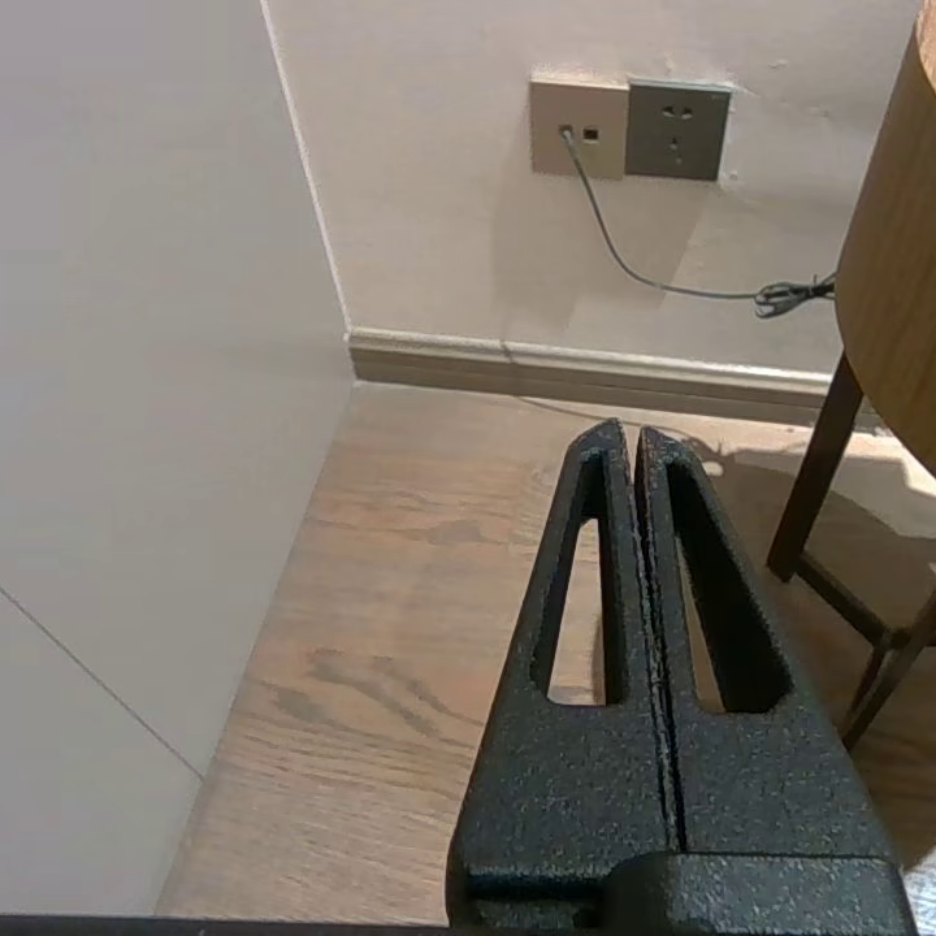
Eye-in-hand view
Planning a pinch grasp: is the socket at pixel (679, 112) narrower than the 5 cm finger gap? Yes or no?
=> no
The socket at pixel (679, 112) — depth?
=> About 71.8 cm from the camera.
